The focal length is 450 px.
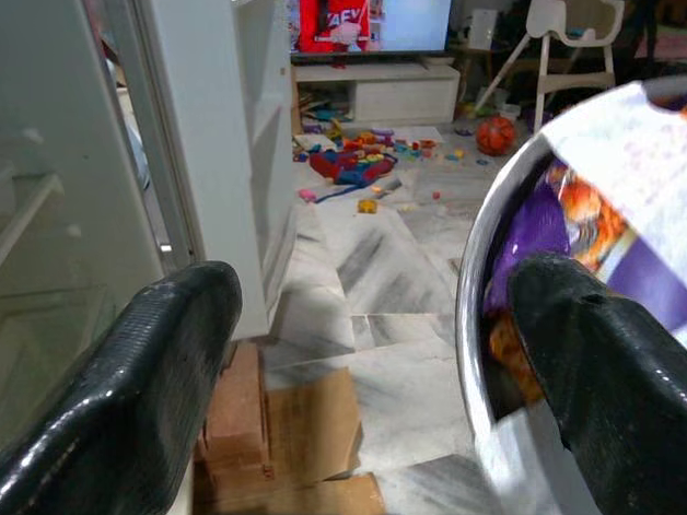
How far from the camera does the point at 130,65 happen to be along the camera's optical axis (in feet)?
1.597

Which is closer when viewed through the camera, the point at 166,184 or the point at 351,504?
the point at 166,184

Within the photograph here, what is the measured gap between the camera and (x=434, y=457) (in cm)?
89.2

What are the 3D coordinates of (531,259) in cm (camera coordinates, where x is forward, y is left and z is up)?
(9.6, -4.1, -0.1)

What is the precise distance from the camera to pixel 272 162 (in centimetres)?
87.2

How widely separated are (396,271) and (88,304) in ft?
2.998

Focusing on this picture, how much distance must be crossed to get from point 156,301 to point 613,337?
0.237ft

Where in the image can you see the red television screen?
(371, 22)

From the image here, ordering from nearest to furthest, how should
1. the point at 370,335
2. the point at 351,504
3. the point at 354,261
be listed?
1. the point at 351,504
2. the point at 370,335
3. the point at 354,261

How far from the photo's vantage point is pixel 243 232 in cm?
66.5

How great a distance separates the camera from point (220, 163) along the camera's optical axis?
0.595 metres

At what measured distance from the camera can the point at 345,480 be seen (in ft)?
2.808

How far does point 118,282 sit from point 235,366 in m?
0.310

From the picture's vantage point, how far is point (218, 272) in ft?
0.302

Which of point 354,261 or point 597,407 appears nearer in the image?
point 597,407

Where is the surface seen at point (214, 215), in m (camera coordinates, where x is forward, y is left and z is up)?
(0.639, 0.183, 0.059)

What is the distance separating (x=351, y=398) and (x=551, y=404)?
35.84 inches

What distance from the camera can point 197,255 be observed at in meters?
0.663
